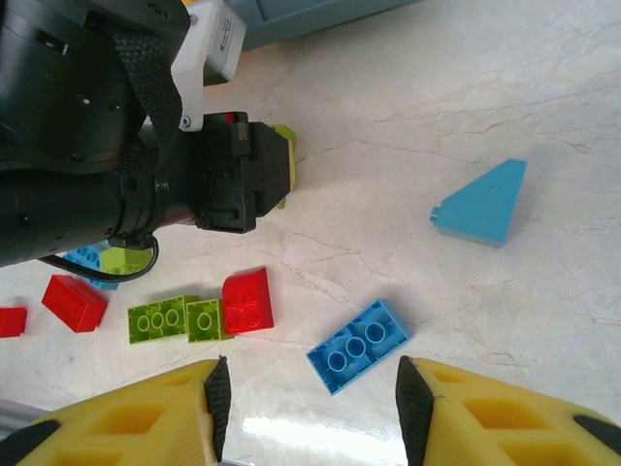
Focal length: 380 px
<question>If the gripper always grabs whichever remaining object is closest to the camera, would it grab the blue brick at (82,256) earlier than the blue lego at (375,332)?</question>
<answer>no</answer>
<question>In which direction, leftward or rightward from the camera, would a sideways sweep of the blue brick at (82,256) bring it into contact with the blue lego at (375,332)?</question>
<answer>rightward</answer>
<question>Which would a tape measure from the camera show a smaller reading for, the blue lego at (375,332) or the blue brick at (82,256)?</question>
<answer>the blue lego</answer>
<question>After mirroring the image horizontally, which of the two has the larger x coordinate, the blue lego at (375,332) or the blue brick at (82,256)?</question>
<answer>the blue brick</answer>
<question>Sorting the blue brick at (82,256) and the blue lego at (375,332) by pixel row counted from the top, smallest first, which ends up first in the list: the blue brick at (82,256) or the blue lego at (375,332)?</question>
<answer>the blue brick</answer>
